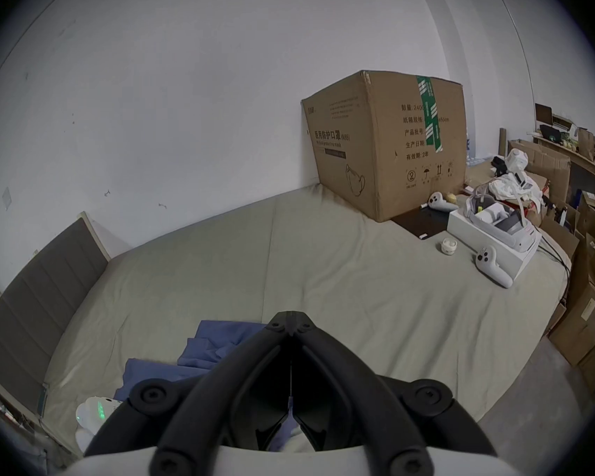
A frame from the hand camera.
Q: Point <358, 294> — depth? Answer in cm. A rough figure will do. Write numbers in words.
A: forty-two centimetres
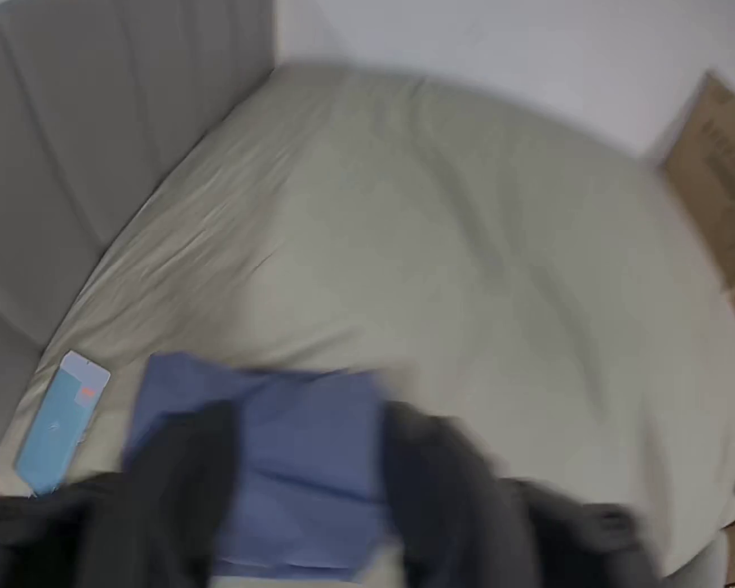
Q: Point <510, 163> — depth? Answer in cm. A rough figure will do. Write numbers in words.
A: sixty centimetres
